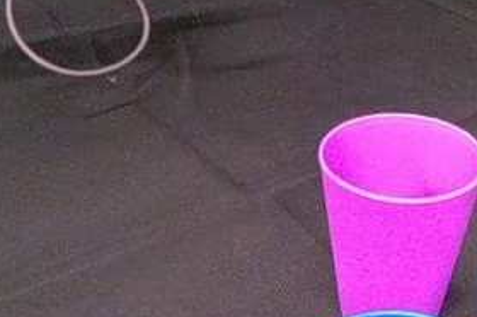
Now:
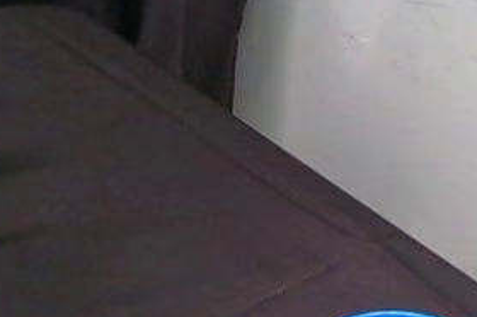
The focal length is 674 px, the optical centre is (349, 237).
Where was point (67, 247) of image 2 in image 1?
[316, 66]
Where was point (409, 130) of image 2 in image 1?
out of view
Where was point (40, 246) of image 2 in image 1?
[292, 65]
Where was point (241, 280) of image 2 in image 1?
out of view
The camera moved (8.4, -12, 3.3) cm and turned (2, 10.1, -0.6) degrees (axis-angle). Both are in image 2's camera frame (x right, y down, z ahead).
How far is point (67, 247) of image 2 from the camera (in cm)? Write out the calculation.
In image 1: (316, 66)
Lens distortion: small
With the camera's turn undone = (316, 66) rotated by (-2, -10.1, 0.6) degrees = (197, 86)
Parallax in y = 86 - 247 = -161 px
Pixels from centre = 86 - 237 = -151 px
Depth = (focal length · move down - pixels from centre · move ahead) / parallax = (674 · (-12) - (-151) · 3.3) / (-161) = (-8088 - (-498.3)) / (-161) = -7589.7 / (-161) = 47.1 cm
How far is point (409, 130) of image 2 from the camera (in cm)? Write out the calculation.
In image 1: out of view, so can't triangulate
Depth by eye ≈ 85.6 cm
